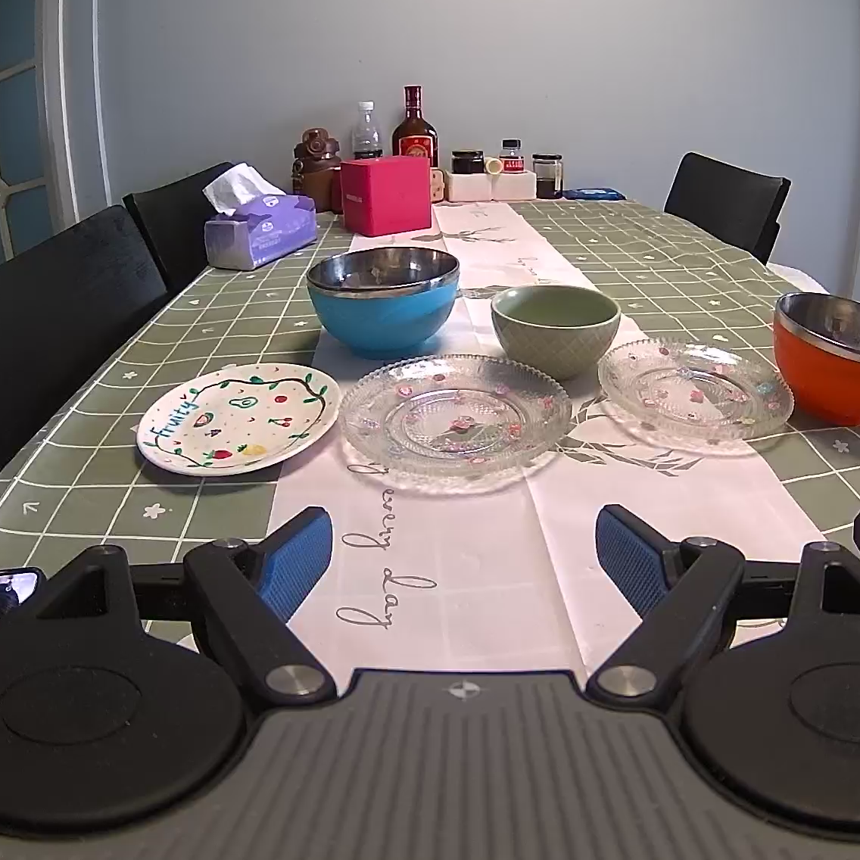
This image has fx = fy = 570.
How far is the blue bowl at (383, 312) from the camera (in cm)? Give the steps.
Actual size ≈ 11.5 cm
Opposite edges: (317, 314), (457, 290)
Apparent size = √((457 - 317)² + (314 - 290)²) = 142 px
Distance from the camera = focal length × actual size / apparent size = 570 × 11.5 / 142 = 46.2 cm
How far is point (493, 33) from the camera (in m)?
1.091
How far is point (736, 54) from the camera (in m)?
1.130
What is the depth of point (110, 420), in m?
0.382
